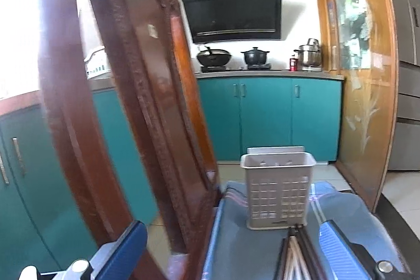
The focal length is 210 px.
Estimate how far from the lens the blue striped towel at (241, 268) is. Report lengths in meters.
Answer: 0.345 meters
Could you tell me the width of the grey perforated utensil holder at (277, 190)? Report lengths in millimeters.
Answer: 130 millimeters
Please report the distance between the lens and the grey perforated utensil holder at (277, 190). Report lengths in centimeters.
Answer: 40.8 centimeters
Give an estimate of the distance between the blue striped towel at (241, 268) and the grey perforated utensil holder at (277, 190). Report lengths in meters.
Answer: 0.165 meters
